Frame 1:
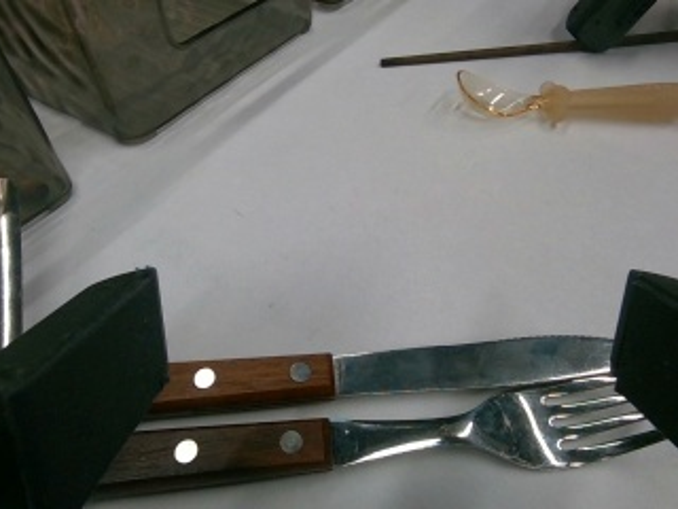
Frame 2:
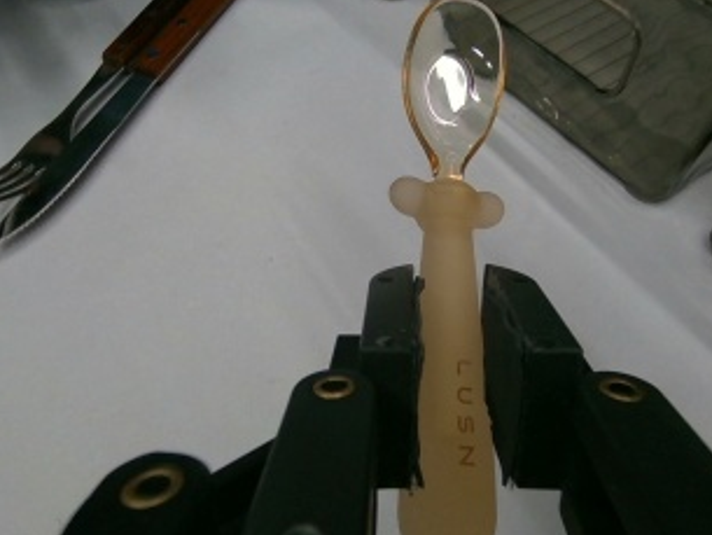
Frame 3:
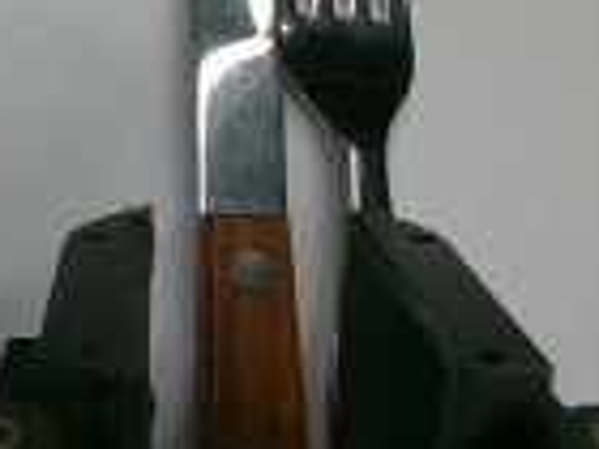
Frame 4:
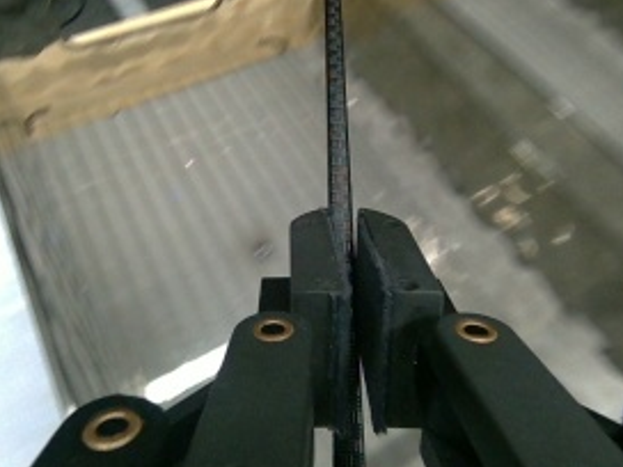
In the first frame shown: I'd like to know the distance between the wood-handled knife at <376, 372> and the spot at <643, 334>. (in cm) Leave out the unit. 7.7
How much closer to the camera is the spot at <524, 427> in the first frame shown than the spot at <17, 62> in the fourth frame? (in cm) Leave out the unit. 9.8
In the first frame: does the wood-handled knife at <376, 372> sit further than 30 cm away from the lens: no
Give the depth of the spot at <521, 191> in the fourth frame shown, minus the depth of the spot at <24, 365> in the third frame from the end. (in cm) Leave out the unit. 3.0
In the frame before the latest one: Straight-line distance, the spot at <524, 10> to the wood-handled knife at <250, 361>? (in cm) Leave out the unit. 9.5
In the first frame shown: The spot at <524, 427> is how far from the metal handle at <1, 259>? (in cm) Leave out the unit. 16.3
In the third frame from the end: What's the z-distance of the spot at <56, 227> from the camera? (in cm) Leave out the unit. 21.4
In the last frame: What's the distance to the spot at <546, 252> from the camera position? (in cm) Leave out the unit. 21.6
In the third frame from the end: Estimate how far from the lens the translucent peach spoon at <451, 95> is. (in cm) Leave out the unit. 11.4
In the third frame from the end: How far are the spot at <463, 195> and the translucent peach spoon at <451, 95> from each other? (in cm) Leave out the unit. 3.2
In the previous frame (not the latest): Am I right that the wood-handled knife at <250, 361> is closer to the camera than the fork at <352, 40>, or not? yes
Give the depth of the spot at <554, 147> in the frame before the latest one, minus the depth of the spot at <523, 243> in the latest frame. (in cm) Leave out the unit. -6.4
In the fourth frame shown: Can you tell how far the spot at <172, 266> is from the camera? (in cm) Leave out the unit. 21.7
